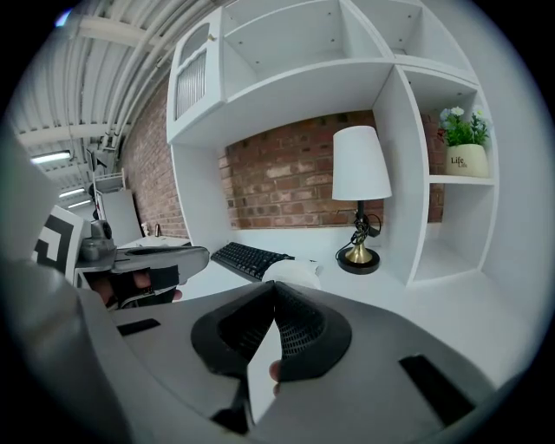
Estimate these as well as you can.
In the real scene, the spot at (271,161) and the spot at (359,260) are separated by 524 mm, point to point.
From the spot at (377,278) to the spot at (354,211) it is 297 mm.
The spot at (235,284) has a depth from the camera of 368 mm.
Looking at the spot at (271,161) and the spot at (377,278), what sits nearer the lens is the spot at (377,278).
